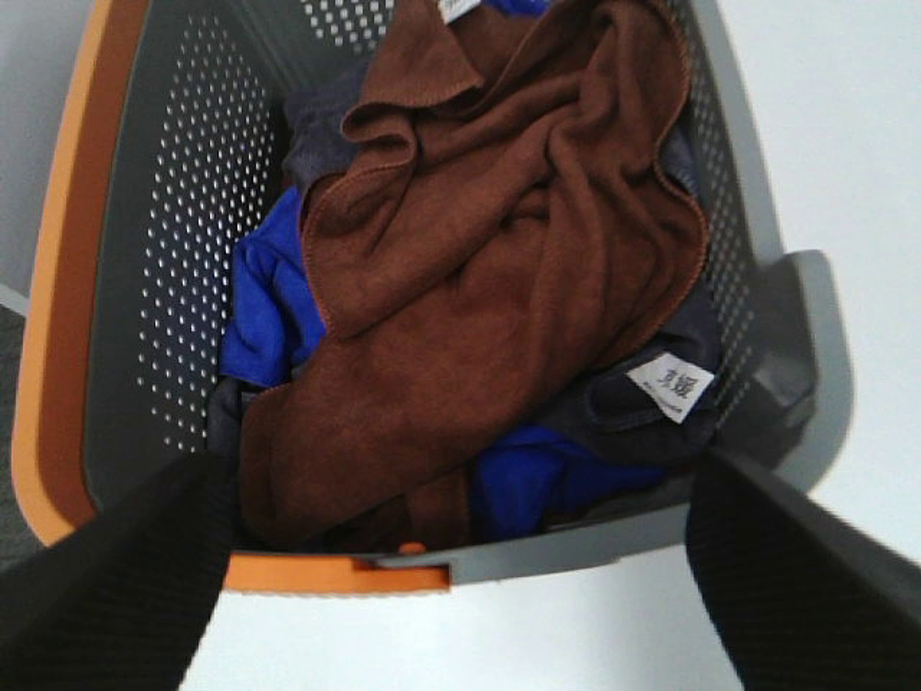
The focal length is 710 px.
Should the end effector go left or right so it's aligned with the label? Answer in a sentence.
To center on the label, the arm must translate right.

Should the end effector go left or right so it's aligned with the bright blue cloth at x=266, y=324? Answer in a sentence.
To center on the bright blue cloth, the arm must translate left.

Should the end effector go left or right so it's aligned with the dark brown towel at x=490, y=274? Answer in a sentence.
To center on the dark brown towel, the arm must translate right.

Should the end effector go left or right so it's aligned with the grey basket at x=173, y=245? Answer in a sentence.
To center on the grey basket, the arm must translate left.

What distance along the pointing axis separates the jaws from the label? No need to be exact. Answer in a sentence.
Looking down the gripper's axis, the fingertips are behind the label by 0.19 m.

